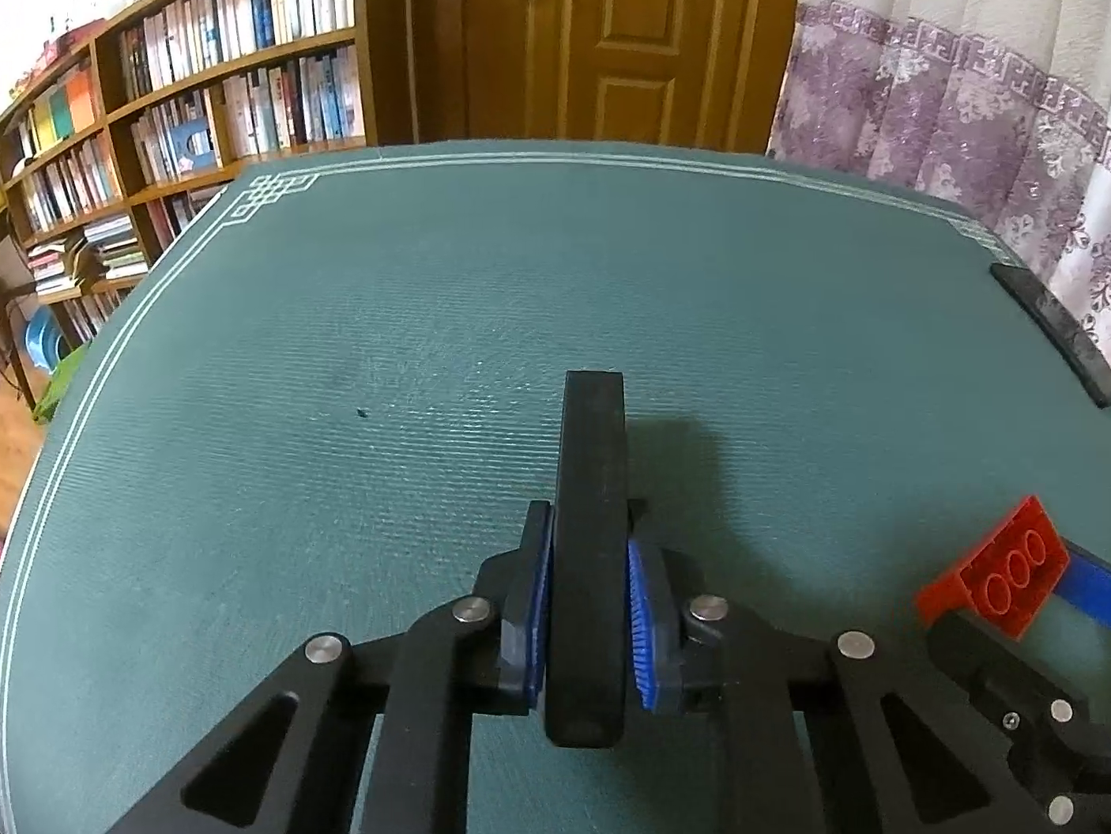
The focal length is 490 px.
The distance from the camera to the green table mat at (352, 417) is one hundred seventy-two millimetres.
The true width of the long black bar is seventeen millimetres.
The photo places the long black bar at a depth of one hundred twenty-three millimetres.
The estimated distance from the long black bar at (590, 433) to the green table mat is one hundred three millimetres.
